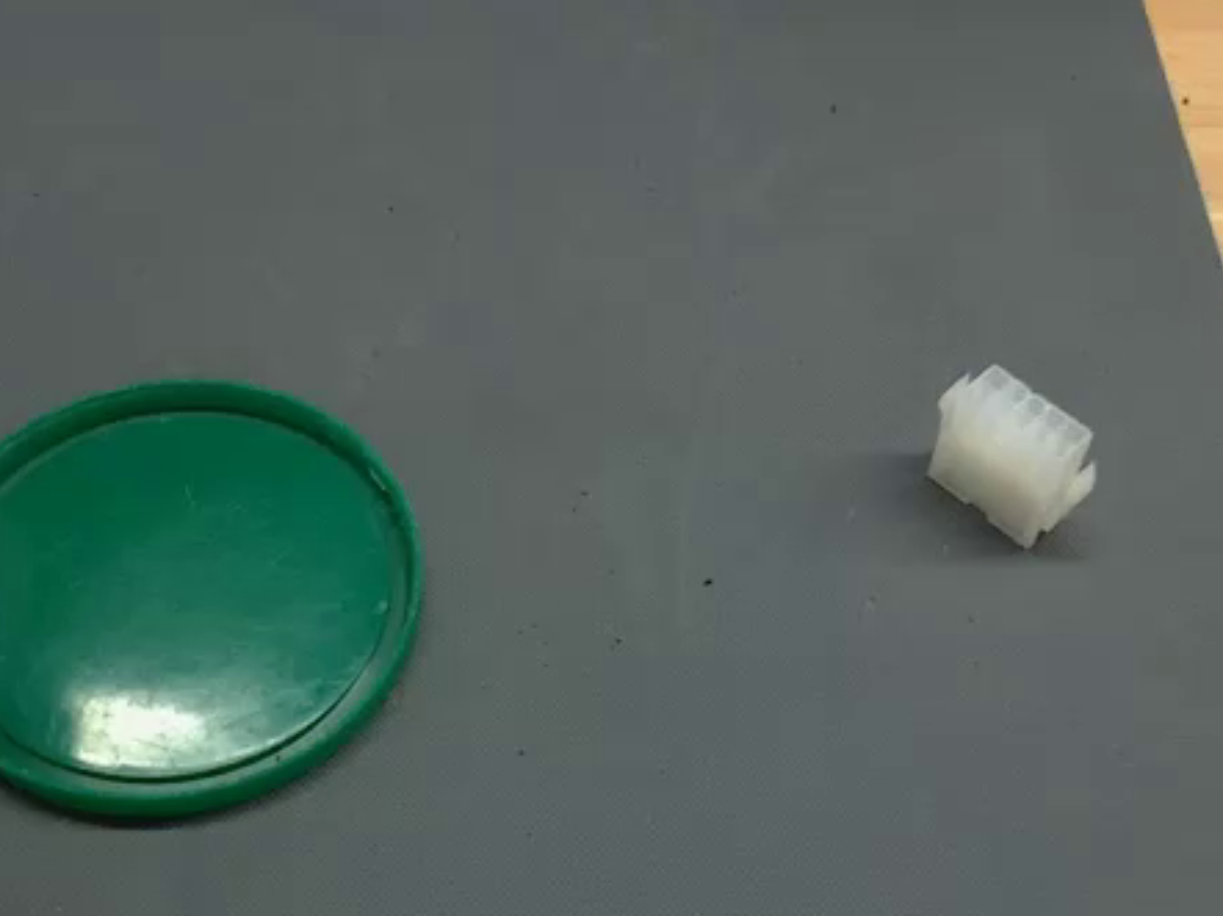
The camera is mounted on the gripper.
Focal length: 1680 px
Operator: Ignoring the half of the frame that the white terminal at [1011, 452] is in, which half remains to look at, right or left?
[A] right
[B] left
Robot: [B] left
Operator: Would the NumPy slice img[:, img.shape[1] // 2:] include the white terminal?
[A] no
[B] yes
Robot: [B] yes
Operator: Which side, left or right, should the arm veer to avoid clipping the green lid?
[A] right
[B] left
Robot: [A] right
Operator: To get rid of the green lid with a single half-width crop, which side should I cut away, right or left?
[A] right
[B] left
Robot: [B] left
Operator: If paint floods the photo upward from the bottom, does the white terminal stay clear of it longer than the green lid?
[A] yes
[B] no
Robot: [A] yes
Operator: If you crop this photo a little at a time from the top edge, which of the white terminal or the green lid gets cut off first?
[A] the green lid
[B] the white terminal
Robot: [B] the white terminal
